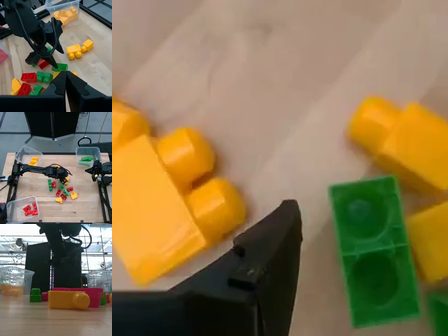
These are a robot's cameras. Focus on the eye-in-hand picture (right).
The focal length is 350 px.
the green block at (x=372, y=248) width (real) (m): 0.031
the green block at (x=372, y=248) tip-to-tip length (m): 0.063
the green block at (x=372, y=248) depth estimate (m): 0.157
